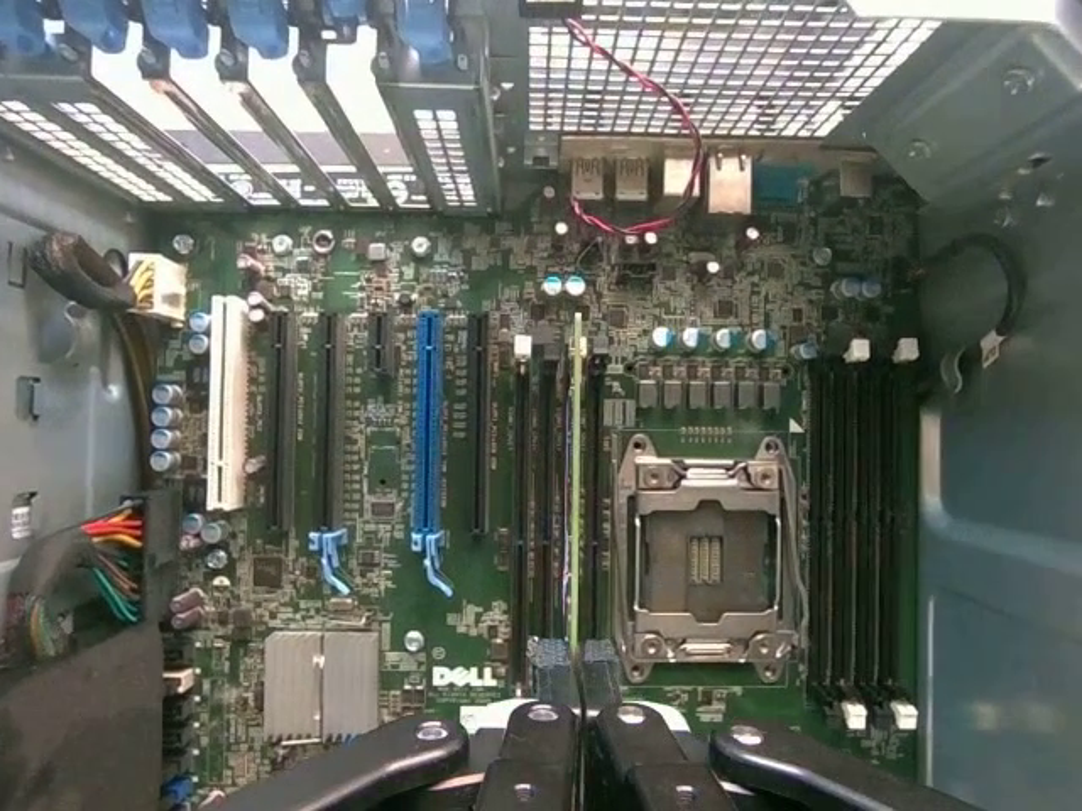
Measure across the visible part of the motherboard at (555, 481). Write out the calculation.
Real size ≈ 30.5 cm
Endpoints: (183, 490), (915, 473)
Size in the image = √((915 − 183)² + (490 − 473)²) = 732 px
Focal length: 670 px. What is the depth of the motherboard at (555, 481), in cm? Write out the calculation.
Distance from the camera = focal length × real size / size in the image = 670 × 30.5 / 732 = 27.9 cm
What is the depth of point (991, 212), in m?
0.232
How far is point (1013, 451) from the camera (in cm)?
23.1
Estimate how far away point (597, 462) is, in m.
0.276
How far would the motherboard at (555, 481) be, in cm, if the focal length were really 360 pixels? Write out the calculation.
Distance from the camera = focal length × real size / size in the image = 360 × 30.5 / 732 = 15.0 cm
